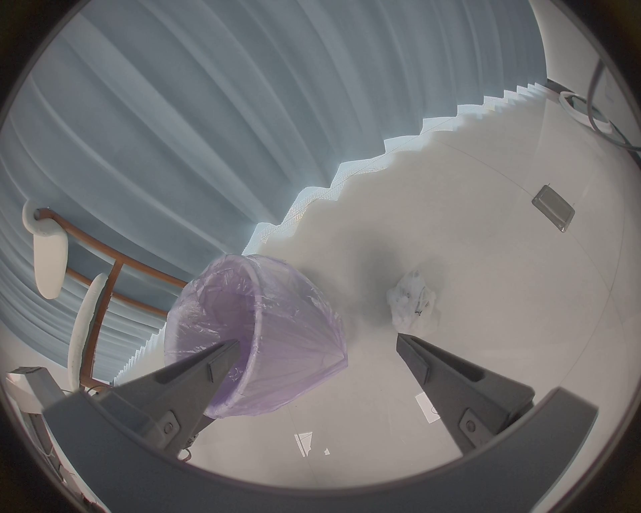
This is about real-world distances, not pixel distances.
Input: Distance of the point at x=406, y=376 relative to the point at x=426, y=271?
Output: 212 millimetres
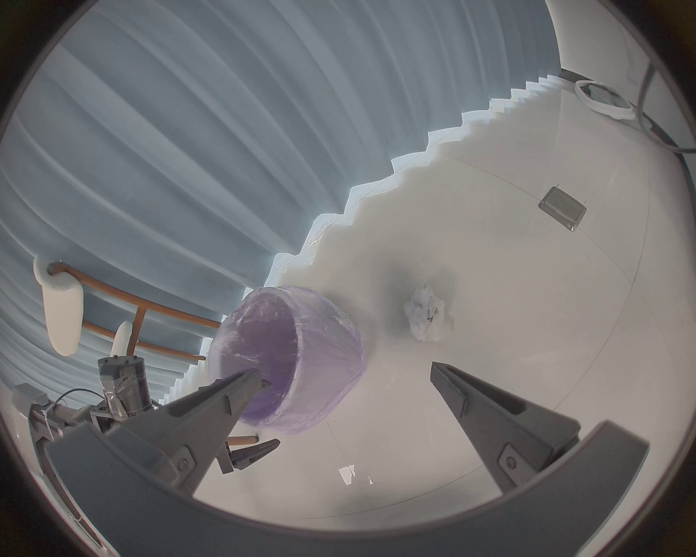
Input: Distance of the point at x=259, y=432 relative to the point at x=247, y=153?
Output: 854 millimetres
